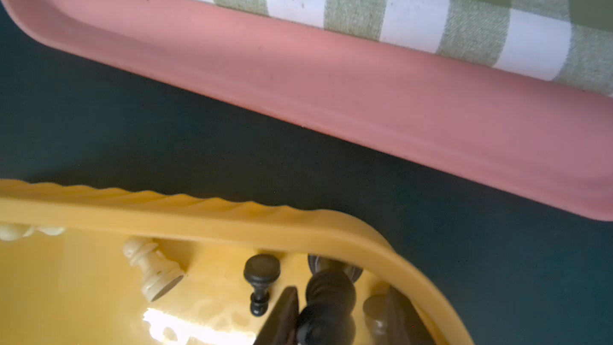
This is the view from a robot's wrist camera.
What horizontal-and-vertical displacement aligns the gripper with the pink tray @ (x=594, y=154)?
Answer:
Right by 11.2 centimeters / up by 2.8 centimeters
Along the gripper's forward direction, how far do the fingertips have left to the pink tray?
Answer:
Around 4.7 centimeters
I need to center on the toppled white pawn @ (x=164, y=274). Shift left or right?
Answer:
Left
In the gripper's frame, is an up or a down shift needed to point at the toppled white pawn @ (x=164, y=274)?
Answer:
Down
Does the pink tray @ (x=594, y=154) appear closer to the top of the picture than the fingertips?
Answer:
Yes
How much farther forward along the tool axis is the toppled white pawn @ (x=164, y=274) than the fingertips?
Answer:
Around 2.9 centimeters
